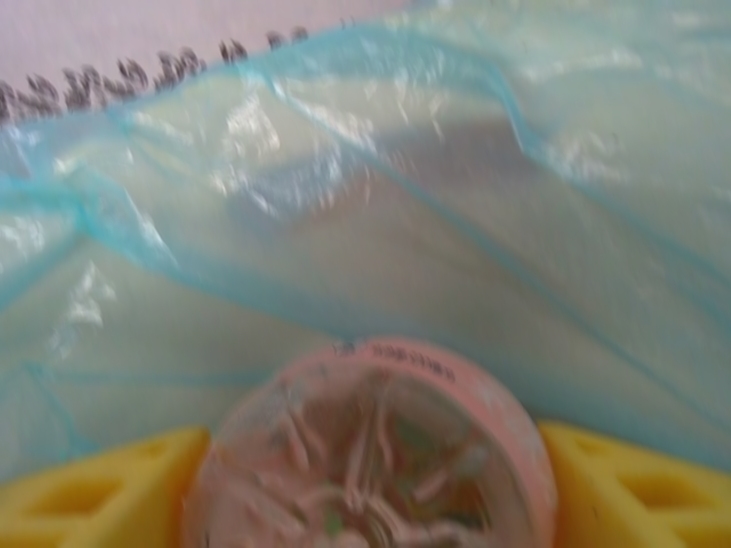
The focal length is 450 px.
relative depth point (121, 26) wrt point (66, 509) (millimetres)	139
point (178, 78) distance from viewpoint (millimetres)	233
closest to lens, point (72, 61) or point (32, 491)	point (32, 491)
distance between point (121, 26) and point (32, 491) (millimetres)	217
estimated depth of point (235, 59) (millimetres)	219
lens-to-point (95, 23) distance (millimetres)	209
